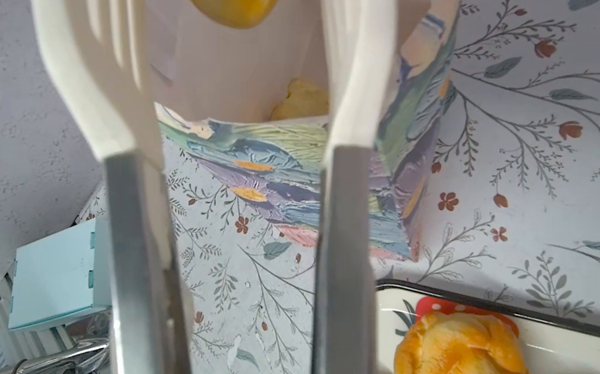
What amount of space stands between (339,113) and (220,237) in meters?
0.397

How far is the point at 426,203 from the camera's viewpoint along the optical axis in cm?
37.4

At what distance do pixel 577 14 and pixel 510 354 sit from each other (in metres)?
0.277

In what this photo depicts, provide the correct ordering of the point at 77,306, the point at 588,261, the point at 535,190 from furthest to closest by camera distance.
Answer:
1. the point at 77,306
2. the point at 535,190
3. the point at 588,261

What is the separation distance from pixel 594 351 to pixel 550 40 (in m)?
0.239

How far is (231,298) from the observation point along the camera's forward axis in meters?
0.419

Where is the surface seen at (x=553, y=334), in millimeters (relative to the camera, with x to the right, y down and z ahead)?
(175, 97, 304)

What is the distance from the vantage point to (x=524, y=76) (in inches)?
14.67

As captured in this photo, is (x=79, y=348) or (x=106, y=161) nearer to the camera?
(x=106, y=161)

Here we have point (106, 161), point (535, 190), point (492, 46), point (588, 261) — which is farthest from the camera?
point (492, 46)

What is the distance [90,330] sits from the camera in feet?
1.530

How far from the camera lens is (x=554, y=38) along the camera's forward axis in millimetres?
373

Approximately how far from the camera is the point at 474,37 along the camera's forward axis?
0.400 m

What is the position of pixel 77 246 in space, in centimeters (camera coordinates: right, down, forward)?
(-27.9, 7.0, 46.9)

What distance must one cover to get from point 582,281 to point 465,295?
0.260ft

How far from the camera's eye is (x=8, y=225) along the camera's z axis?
0.543 meters

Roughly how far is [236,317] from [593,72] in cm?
37.5

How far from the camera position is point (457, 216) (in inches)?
14.17

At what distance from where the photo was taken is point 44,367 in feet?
1.528

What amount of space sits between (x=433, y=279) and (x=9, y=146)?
0.536m

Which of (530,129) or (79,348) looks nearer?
(530,129)

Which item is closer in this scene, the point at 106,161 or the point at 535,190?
the point at 106,161

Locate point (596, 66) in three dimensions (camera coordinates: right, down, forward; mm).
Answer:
(238, -92, 354)
